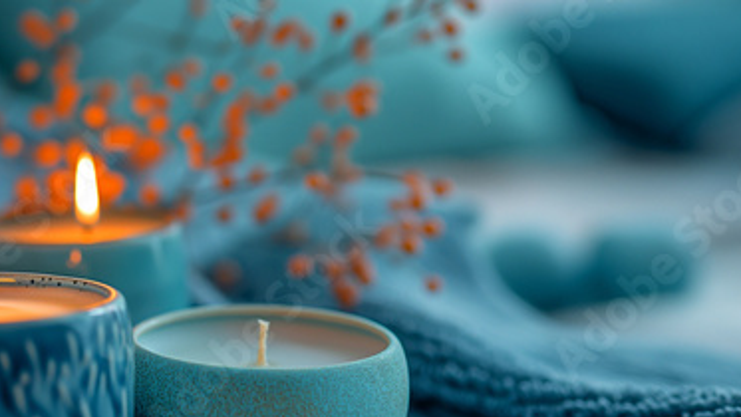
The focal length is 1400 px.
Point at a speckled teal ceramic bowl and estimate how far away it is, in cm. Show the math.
Position in the image: (267, 408)
Opposite edges: (136, 406), (406, 406)
Apparent size = 406 - 136 = 270 px
Real size ≈ 7.9 cm
Depth = focal length * real size / apparent size = 1400 * 7.9 / 270 = 41.0 cm
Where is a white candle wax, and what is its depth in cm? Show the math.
Position in the image: (245, 342)
Opposite edges: (136, 340), (386, 344)
Apparent size = sqrt((386 - 136)^2 + (344 - 340)^2) = 250 px
Real size ≈ 8.4 cm
Depth = focal length * real size / apparent size = 1400 * 8.4 / 250 = 47.0 cm
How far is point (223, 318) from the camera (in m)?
0.475
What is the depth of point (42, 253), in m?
0.472
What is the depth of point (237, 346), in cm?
47.2
